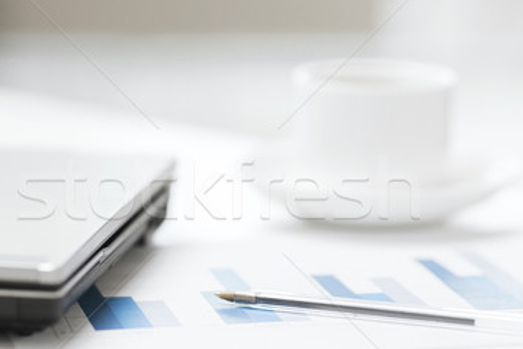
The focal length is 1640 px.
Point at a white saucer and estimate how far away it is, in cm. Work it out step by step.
Pixel: (374, 194)
Opposite edges: (254, 182), (516, 179)
Size in the image = √((516 - 254)² + (182 - 179)²) = 262 px
Physical size ≈ 14.1 cm
Distance = focal length × physical size / size in the image = 1640 × 14.1 / 262 = 88.3 cm
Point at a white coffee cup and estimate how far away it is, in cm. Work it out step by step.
Pixel: (374, 115)
Opposite edges: (298, 111), (448, 119)
Size in the image = √((448 - 298)² + (119 - 111)²) = 150 px
Physical size ≈ 8.1 cm
Distance = focal length × physical size / size in the image = 1640 × 8.1 / 150 = 88.6 cm
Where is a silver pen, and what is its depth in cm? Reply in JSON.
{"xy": [391, 313], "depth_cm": 70.8}
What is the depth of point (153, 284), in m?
0.758
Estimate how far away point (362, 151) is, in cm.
88.9
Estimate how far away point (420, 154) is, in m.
0.892
